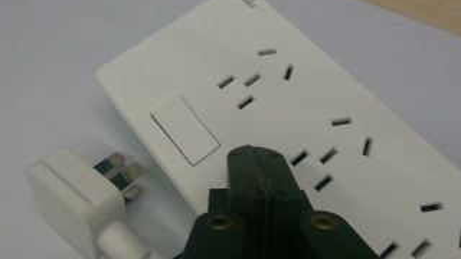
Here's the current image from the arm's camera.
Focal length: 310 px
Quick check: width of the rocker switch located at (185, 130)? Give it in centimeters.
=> 1.4 centimeters
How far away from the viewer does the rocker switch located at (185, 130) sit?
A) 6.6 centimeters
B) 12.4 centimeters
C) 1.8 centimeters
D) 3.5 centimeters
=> B
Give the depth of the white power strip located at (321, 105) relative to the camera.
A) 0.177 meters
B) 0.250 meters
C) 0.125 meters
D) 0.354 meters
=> C
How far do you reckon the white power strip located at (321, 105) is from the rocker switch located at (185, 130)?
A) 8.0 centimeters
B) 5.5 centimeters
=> B
